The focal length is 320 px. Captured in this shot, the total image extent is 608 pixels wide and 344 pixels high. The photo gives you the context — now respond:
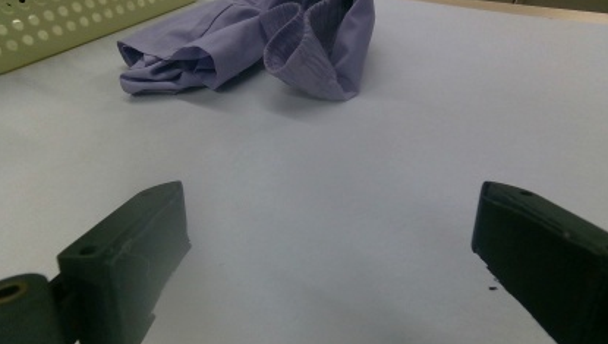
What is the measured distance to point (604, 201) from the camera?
0.162 m

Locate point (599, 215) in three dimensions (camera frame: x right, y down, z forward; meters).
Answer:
(0.145, 0.021, 0.156)

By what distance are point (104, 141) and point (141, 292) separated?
0.204 m

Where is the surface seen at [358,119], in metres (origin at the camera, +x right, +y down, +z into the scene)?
(0.038, -0.037, 0.226)

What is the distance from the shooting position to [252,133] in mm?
223

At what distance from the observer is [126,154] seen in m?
0.217

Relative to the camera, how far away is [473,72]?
0.261m

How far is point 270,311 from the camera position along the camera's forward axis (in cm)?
13.5

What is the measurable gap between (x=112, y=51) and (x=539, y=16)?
0.456 metres

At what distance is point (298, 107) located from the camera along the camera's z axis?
9.56 inches

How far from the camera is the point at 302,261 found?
0.493ft

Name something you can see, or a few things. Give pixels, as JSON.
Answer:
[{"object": "cloth", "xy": [261, 35]}]

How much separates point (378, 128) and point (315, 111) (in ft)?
0.160

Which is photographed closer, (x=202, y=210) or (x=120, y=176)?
(x=202, y=210)

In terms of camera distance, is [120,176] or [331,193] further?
[120,176]

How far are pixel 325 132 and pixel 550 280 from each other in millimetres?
161

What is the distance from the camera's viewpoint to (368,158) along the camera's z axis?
0.197 m

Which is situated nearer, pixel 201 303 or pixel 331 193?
pixel 201 303
